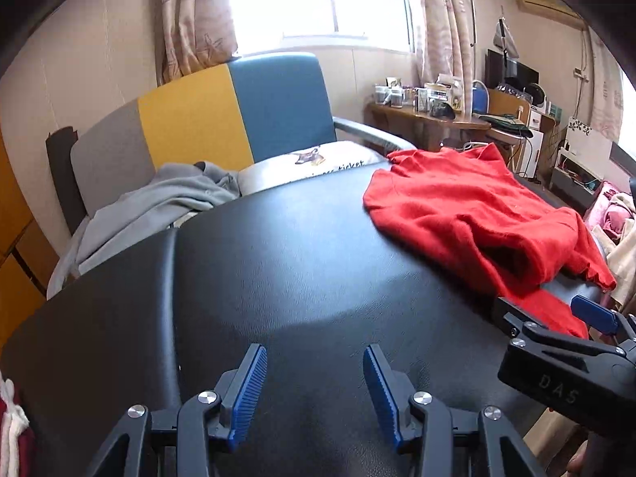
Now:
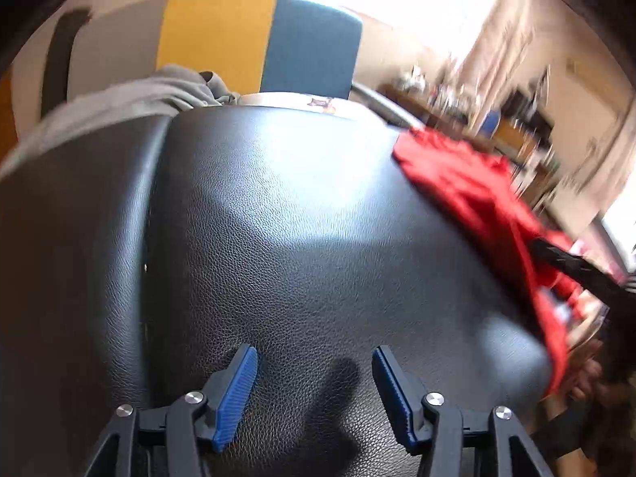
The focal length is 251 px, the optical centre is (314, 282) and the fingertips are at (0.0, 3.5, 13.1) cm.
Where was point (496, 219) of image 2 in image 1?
[458, 240]
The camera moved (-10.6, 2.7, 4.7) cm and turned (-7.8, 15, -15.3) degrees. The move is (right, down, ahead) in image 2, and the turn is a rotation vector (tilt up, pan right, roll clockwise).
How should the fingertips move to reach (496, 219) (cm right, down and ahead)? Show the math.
In image 1: (458, 240)
Lens distortion: too large to triangulate
Depth ≈ 22.2 cm
Right of the camera ≈ 20.7 cm
Down from the camera ≈ -7.2 cm
Offset = (right, down, depth) - fingertips = (20.7, -7.2, 22.2) - (0.0, 3.5, 13.1) = (20.7, -10.7, 9.1) cm
Is that point where the fingertips would close? no
